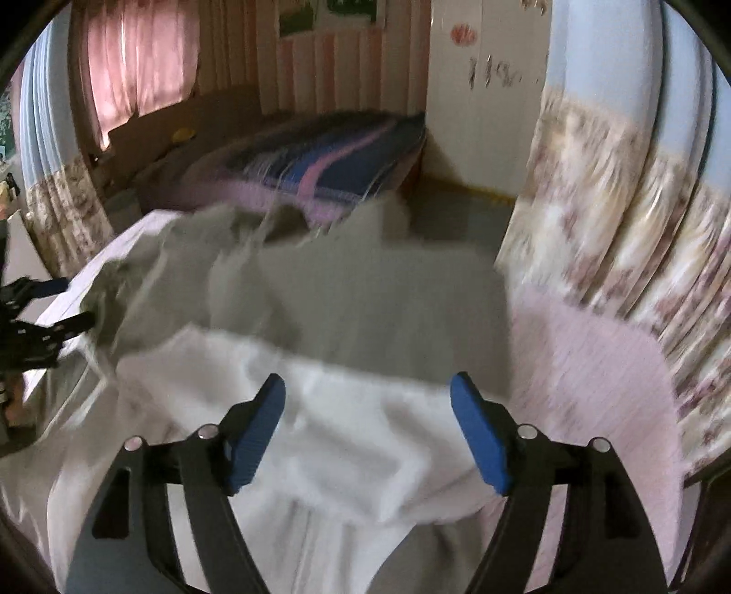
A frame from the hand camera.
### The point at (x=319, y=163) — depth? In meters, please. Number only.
1.177

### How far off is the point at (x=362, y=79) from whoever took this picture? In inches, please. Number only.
89.1

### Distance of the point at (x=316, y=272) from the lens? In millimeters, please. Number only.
259

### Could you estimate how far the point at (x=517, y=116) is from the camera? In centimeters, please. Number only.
160.7

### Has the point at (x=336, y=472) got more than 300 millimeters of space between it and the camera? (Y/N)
N

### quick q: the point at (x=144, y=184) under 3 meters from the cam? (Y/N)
Y

